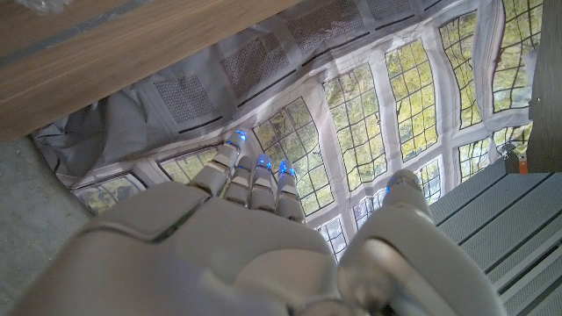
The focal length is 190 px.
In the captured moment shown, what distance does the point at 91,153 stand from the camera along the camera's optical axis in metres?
0.480

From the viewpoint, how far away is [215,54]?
52.1 cm

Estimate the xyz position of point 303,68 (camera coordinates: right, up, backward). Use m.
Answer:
(0.052, 0.246, -0.536)

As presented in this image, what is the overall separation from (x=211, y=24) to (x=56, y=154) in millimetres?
479

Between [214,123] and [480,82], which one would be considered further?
[480,82]

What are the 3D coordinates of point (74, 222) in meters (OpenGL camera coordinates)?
(-0.527, -0.134, -0.489)

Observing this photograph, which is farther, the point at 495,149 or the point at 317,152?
the point at 495,149

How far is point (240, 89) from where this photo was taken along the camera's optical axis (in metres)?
0.535

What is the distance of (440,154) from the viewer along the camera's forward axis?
0.749m

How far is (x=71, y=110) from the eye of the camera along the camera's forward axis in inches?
17.54

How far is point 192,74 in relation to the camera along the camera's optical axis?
20.23 inches

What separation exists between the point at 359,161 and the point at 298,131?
0.802ft

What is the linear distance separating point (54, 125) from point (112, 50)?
0.303 metres

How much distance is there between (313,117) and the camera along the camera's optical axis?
1.756 feet

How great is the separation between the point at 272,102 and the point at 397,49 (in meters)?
0.412

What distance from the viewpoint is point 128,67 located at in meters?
0.398

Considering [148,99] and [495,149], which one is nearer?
[148,99]

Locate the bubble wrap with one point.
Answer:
(36, 6)
